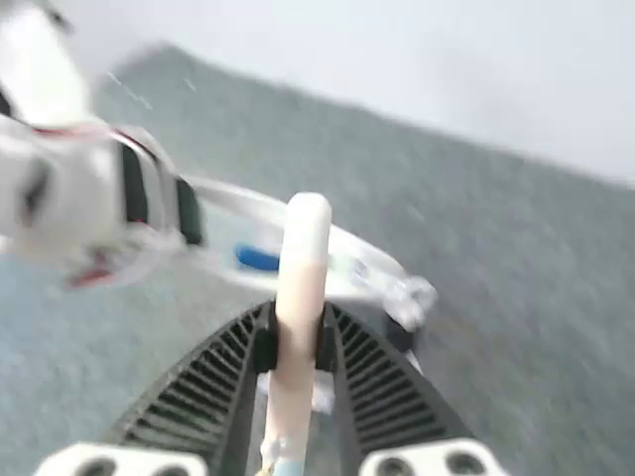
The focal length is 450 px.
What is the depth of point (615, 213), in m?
0.449
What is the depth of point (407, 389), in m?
0.098
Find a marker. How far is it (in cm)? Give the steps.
Position in the image: (299, 269)
Edges: (278, 332), (316, 336)
Span in pixels = sqrt((316 - 278)^2 + (336 - 332)^2) = 38 px
Physical span ≈ 1.1 cm
Distance from the camera = focal length * physical span / span in pixels = 450 * 1.1 / 38 = 13.0 cm
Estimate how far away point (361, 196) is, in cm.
51.2
